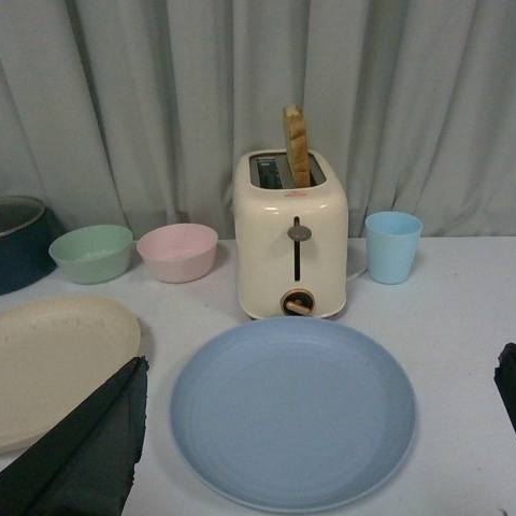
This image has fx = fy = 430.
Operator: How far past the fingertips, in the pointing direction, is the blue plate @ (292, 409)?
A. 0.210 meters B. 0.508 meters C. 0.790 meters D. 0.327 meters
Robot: A
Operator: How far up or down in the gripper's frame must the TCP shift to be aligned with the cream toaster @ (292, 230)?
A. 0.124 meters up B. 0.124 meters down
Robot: B
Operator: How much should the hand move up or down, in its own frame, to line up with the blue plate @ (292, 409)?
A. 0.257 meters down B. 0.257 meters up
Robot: A
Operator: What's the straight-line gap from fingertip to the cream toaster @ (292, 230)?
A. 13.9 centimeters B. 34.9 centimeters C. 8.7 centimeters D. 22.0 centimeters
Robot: B
